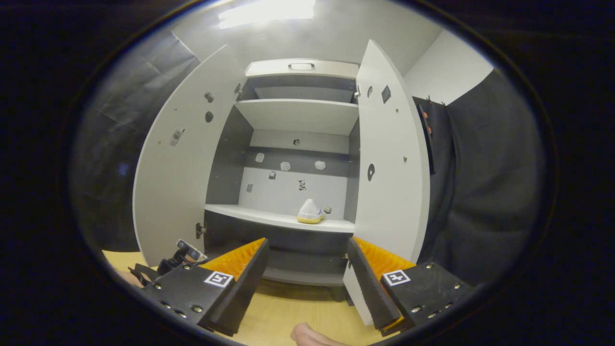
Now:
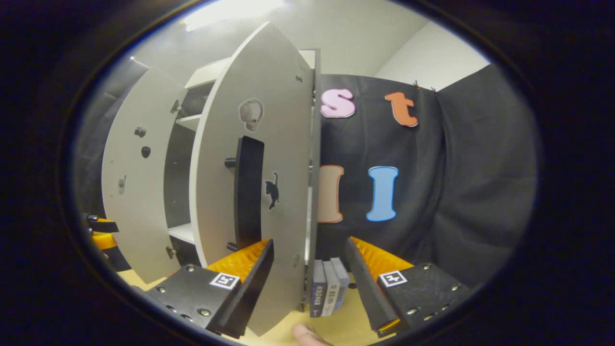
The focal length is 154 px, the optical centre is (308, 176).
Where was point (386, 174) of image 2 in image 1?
hidden
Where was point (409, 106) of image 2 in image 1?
[424, 118]
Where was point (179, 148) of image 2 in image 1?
[232, 127]
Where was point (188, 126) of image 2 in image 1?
[243, 110]
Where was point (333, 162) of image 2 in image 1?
hidden
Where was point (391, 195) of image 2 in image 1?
hidden
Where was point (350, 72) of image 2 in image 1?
hidden
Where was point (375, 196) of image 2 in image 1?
hidden
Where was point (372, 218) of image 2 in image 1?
hidden
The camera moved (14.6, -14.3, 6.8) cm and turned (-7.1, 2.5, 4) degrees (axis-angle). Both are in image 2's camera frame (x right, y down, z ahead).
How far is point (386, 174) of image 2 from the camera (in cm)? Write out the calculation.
Match in image 1: hidden, so can't triangulate
Depth ~ 72.1 cm
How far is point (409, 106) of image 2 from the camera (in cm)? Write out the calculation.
Match in image 1: (424, 118)
Lens distortion: too large to triangulate
Depth ~ 70.8 cm
